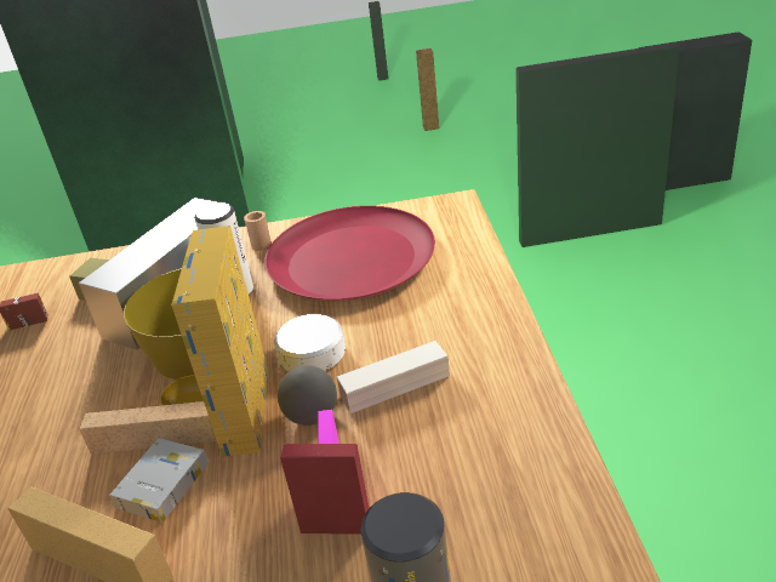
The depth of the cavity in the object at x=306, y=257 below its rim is 19 millimeters.
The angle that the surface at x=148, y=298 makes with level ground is 82 degrees.
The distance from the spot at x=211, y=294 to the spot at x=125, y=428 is 225 millimeters.
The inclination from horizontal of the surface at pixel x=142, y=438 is 90 degrees.
